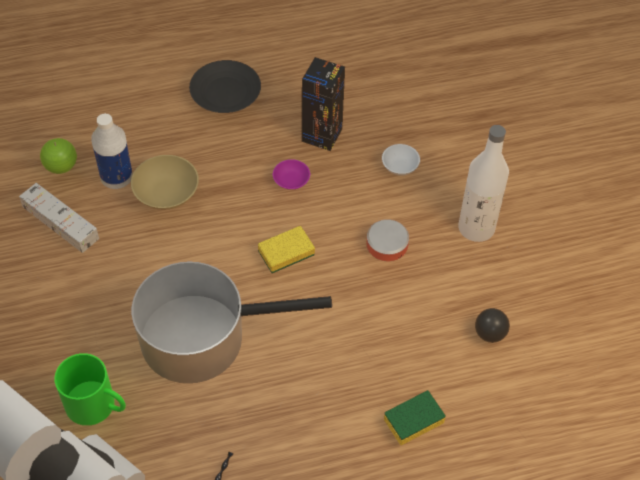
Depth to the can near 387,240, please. 7.4 ft
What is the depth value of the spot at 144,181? 7.8 ft
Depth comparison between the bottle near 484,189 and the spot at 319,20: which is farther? the spot at 319,20
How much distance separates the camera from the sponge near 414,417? 6.7 ft
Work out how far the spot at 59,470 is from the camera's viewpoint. 5.1 ft
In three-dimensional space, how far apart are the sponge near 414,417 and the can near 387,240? 1.3 ft
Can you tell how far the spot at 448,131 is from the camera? 8.1 ft
